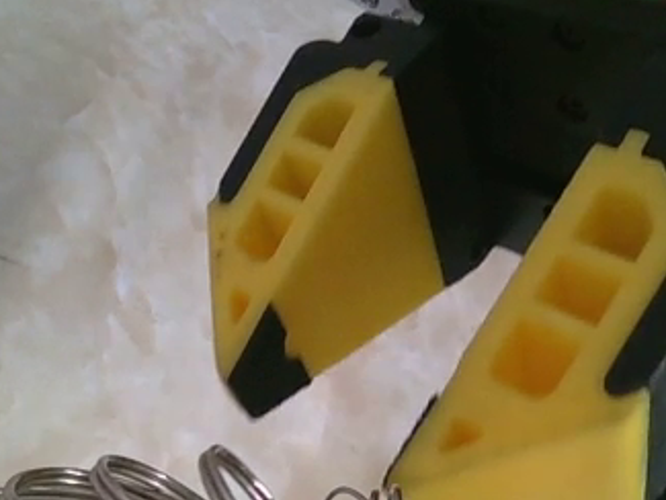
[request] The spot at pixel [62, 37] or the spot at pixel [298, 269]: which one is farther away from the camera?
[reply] the spot at pixel [62, 37]
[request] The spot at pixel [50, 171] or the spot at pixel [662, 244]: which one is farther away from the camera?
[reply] the spot at pixel [50, 171]
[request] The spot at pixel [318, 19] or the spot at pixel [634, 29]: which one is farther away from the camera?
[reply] the spot at pixel [318, 19]
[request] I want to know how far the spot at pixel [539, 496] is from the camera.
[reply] 4.4 in
